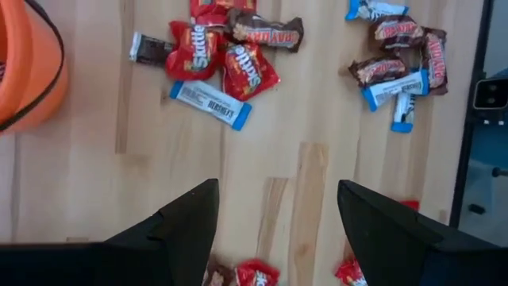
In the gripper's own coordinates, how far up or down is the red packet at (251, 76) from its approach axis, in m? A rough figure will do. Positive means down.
-0.03

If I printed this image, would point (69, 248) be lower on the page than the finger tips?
yes

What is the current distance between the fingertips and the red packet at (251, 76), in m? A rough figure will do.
0.21

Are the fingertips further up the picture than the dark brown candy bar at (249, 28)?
no

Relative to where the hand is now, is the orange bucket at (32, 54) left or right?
left

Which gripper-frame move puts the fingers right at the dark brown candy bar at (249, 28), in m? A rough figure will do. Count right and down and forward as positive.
-0.02, -0.08, +0.22

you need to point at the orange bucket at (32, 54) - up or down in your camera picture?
up

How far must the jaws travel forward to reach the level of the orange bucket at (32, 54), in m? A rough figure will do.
0.07

